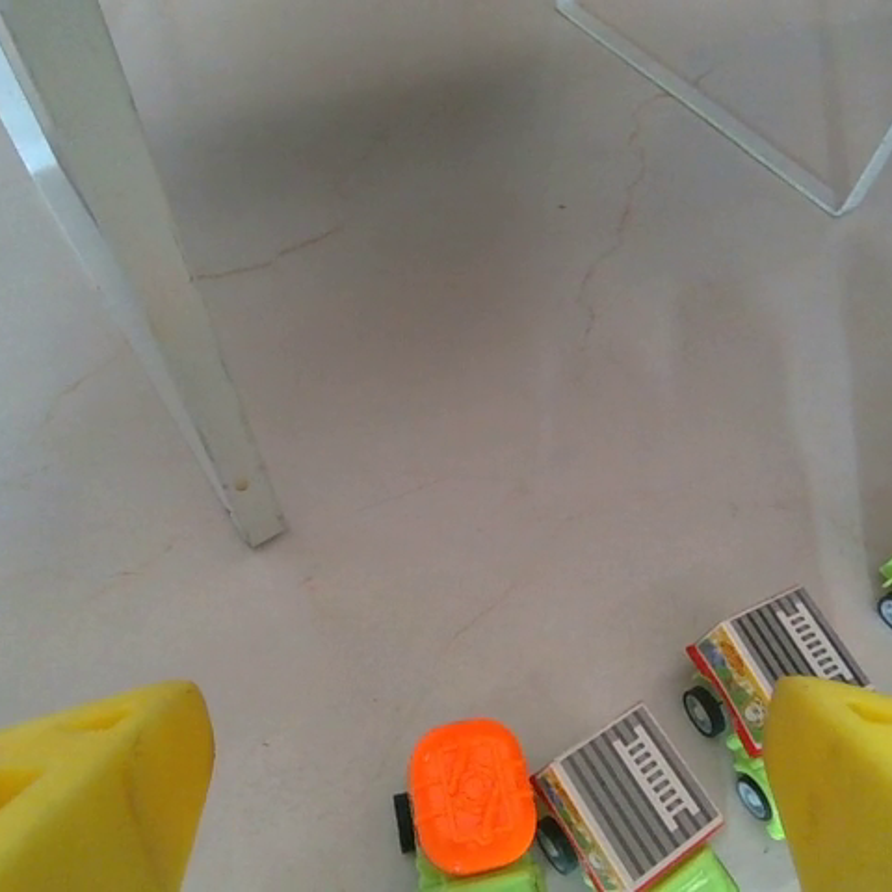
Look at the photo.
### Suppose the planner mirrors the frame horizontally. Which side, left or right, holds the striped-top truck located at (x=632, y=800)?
left

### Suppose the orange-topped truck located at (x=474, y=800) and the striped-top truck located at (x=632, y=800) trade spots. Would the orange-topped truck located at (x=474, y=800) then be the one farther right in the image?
yes

